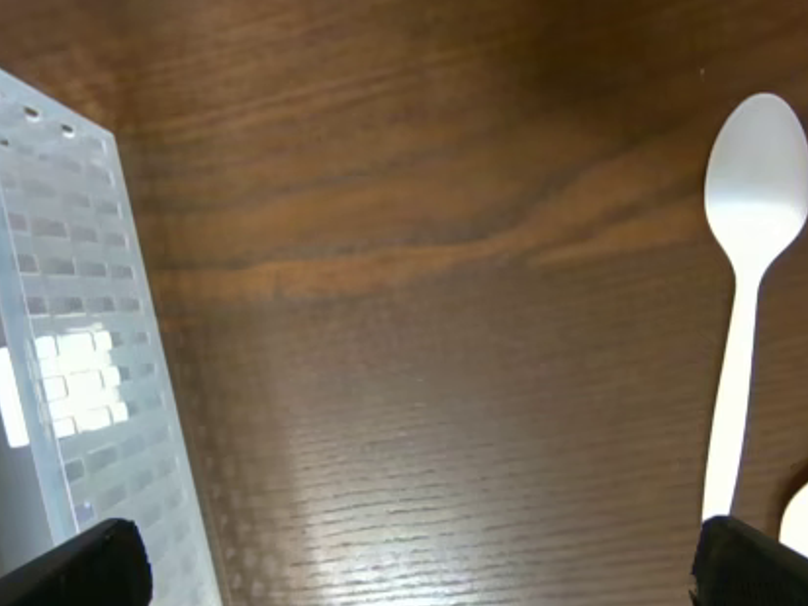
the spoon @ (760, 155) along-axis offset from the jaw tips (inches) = 7
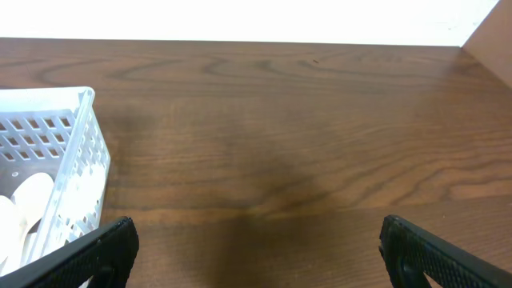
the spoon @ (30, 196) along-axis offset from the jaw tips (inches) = 5
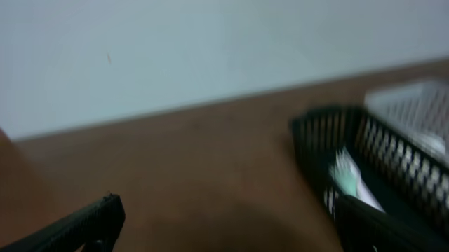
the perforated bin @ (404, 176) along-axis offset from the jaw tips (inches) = 7
